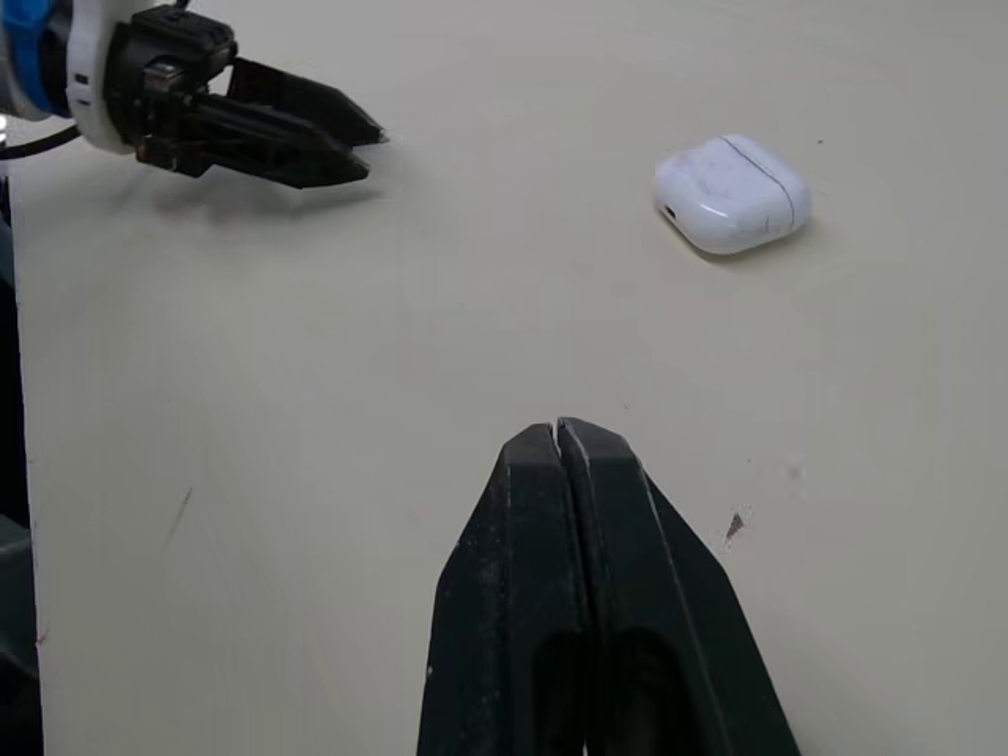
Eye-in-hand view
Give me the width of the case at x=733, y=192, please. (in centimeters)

4.9

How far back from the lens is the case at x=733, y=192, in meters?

0.226

